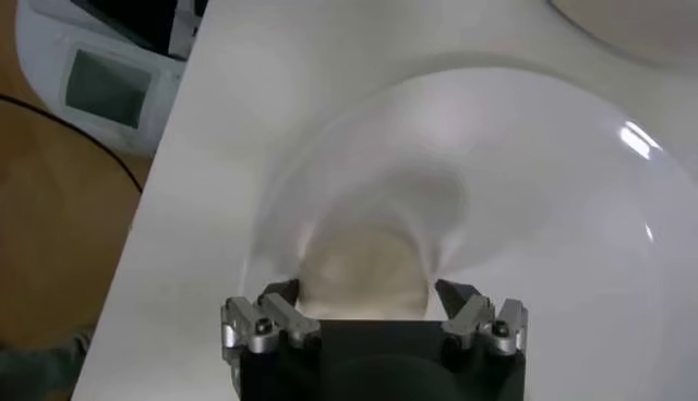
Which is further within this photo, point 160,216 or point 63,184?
point 63,184

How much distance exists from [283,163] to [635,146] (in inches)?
9.37

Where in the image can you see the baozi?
[362, 275]

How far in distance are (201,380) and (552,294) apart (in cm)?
24.4

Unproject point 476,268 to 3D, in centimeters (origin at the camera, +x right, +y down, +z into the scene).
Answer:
(8.4, 4.6, 24.4)

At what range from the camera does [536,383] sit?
240 millimetres

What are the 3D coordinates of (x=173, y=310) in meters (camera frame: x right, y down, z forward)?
(-0.120, 0.072, 0.238)

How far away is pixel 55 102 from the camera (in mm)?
756

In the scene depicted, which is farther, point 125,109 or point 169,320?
point 125,109

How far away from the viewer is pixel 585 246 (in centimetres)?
24.5

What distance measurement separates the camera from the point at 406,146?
9.44 inches

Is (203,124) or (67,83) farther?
(67,83)

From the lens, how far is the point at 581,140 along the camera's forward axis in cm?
23.9

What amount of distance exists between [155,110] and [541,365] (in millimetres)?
814

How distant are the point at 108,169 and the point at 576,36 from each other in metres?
1.08

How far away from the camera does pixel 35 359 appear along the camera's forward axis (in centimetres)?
84.1

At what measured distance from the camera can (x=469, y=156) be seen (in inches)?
9.60

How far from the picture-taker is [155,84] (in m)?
0.75
